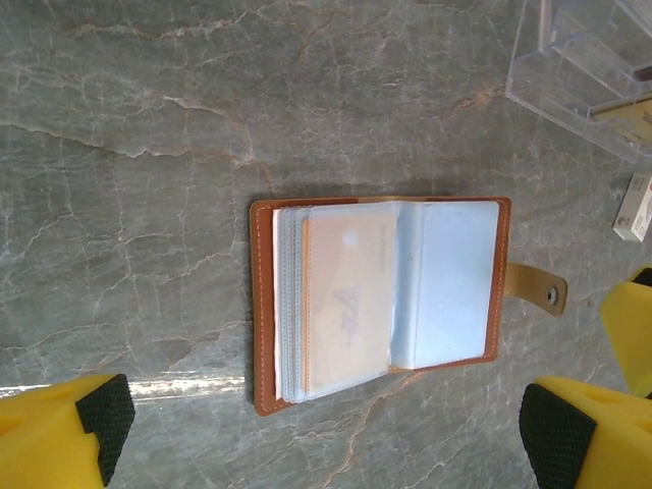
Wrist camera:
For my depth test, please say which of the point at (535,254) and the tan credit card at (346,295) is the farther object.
the point at (535,254)

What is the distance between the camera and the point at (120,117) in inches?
5.8 inches

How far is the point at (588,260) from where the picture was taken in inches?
13.8 inches

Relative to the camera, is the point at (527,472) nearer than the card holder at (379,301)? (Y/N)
N

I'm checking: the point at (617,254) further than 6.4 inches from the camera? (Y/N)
Y

